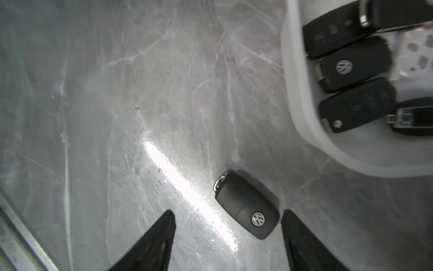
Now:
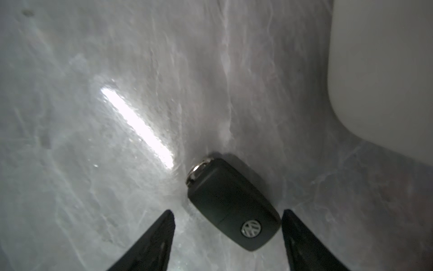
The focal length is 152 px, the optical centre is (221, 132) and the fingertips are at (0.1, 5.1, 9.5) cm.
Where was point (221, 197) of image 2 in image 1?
[235, 197]
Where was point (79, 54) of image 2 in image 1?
[157, 123]
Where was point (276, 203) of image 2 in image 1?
[277, 204]
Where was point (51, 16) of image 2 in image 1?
[146, 108]
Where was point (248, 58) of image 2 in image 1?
[244, 112]
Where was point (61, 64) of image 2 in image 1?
[149, 129]
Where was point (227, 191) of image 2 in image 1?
[239, 193]
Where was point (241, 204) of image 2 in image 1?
[249, 201]
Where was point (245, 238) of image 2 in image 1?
[255, 227]
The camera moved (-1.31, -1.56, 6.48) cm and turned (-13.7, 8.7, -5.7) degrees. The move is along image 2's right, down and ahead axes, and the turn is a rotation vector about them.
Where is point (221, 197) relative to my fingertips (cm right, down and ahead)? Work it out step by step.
Match in image 1: (235, 197)
Lens distortion: small
With the camera's turn undone = (235, 197) rotated by (13.7, -8.7, 5.7) degrees = (207, 157)
Parallax in y = 157 - 197 = -40 px
Pixels from centre = 157 - 132 = 25 px
Depth = (focal length * move down - pixels from centre * move ahead) / parallax = (152 * (-1.56) - 25 * 6.48) / (-40) = (-237.12 - 162) / (-40) = -399.12 / (-40) = 10.0 cm
Right of the camera ~ 0.0 cm
Down from the camera ~ 4.0 cm
From the fingertips = (right, down, depth) - fingertips = (0.0, 4.0, 10.0) - (0.1, 5.1, 9.5) = (-0.1, -1.1, 0.5) cm
Between the fingers? maybe
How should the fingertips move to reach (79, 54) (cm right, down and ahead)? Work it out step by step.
Match in image 1: (157, 123)
Lens distortion: small
With the camera's turn undone = (157, 123) rotated by (13.7, -8.7, 5.7) degrees = (127, 74)
Parallax in x = 127 - 79 = 48 px
Pixels from centre = 127 - 221 = -94 px
Depth = (focal length * move right - pixels from centre * move ahead) / parallax = (152 * (-1.31) - (-94) * 6.48) / 48 = (-199.12 - (-609.12)) / 48 = 410 / 48 = 8.5 cm
Right of the camera ~ -8.1 cm
Down from the camera ~ -4.1 cm
From the fingertips = (right, down, depth) - fingertips = (-8.1, -4.1, 8.5) - (0.1, 5.1, 9.5) = (-8.2, -9.2, -1.0) cm
Between the fingers? no
